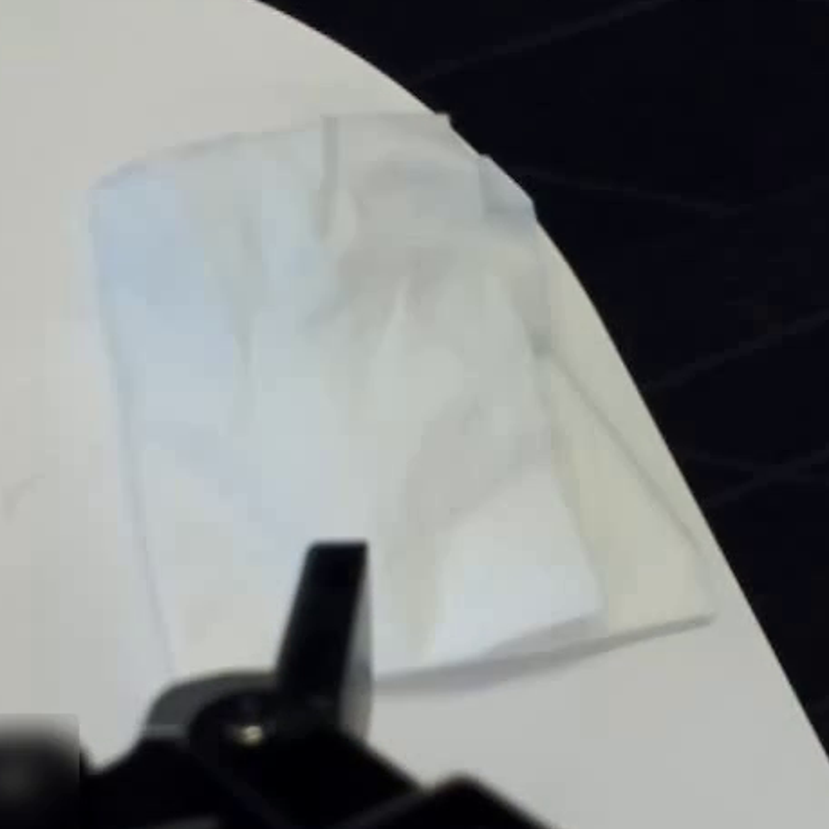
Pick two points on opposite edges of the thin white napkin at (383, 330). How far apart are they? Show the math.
True span ≈ 12.2 cm
Edges: (348, 120), (439, 667)
Apparent span = √((439 - 348)² + (667 - 120)²) = 555 px
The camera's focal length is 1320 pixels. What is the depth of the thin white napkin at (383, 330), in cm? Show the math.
Depth = focal length × true span / apparent span = 1320 × 12.2 / 555 = 29.0 cm
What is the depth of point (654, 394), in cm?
120.0
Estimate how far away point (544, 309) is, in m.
0.298
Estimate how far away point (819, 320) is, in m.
1.241
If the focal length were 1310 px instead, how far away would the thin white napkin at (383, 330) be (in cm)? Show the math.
Depth = focal length × true span / apparent span = 1310 × 12.2 / 555 = 28.8 cm
